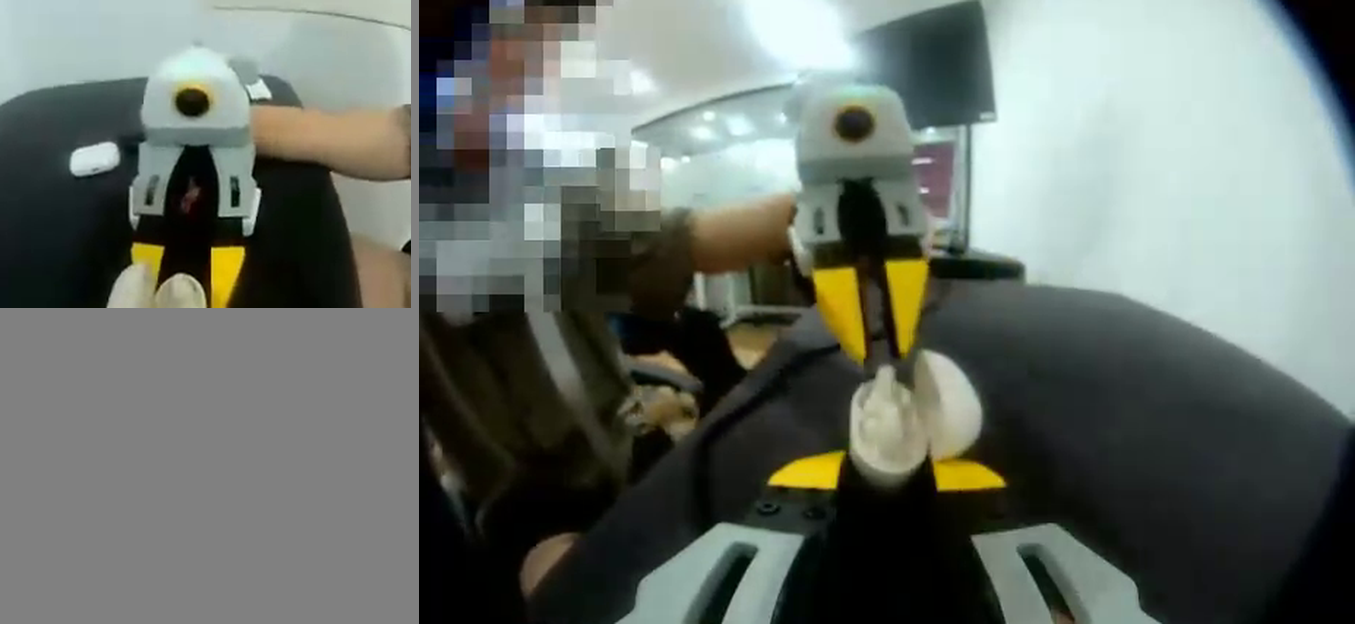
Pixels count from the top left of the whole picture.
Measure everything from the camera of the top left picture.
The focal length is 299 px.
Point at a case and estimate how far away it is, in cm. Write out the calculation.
Position in the image: (94, 161)
Edge pixels: (70, 165), (120, 153)
Apparent size = √((120 - 70)² + (165 - 153)²) = 51 px
True size ≈ 5.8 cm
Distance from the camera = focal length × true size / apparent size = 299 × 5.8 / 51 = 34.0 cm
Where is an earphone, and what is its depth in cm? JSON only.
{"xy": [182, 296], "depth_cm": 14.6}
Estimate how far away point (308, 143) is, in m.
0.287
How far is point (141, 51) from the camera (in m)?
0.642
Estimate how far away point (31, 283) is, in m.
0.203
